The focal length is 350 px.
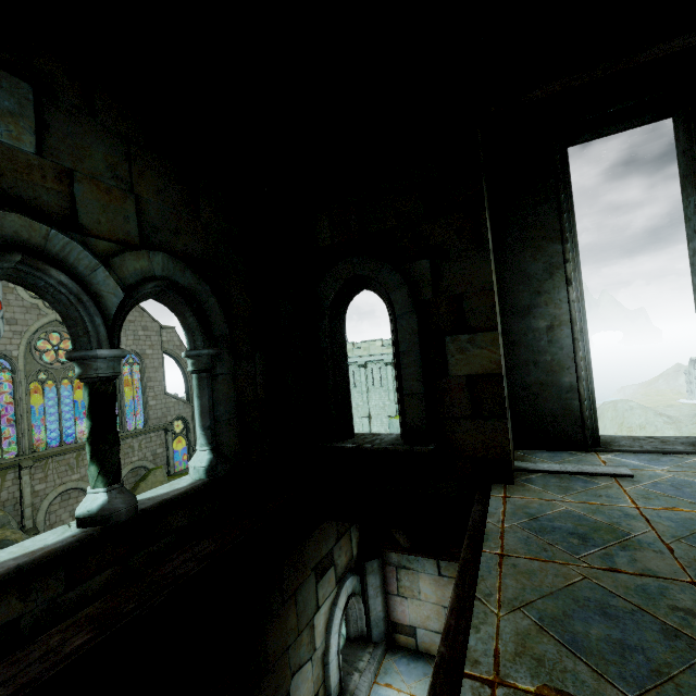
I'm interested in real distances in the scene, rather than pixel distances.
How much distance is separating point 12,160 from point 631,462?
574 centimetres

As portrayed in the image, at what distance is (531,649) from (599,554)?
99 cm

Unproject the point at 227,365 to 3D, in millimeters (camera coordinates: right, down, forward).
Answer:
(-1215, 181, 3518)

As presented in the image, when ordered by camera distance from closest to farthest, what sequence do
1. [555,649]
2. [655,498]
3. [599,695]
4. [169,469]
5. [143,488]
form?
[599,695], [555,649], [655,498], [143,488], [169,469]

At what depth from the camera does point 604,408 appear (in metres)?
76.5

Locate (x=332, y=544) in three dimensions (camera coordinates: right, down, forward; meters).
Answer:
(-0.22, 2.75, 4.87)

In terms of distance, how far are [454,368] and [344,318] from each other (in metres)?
1.45

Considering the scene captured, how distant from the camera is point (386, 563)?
5.54m

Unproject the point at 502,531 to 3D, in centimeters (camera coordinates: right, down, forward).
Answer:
(113, 133, 253)

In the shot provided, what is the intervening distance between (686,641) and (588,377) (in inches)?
124

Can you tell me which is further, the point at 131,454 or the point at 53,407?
the point at 53,407

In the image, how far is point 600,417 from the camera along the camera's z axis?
3002 inches

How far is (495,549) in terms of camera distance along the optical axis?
2.31 m

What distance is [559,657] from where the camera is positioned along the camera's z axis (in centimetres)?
148

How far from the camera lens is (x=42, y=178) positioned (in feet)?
7.41

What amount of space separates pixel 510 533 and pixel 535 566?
1.28ft

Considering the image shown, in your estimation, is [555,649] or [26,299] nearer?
[555,649]

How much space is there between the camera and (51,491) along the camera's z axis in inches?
952

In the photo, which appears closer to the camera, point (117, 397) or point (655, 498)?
point (655, 498)

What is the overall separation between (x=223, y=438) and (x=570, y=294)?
4.22 meters

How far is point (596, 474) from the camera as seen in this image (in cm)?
337

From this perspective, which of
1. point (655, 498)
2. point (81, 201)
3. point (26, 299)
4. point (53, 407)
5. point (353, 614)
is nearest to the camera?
point (81, 201)

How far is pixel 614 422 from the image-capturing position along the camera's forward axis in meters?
73.4
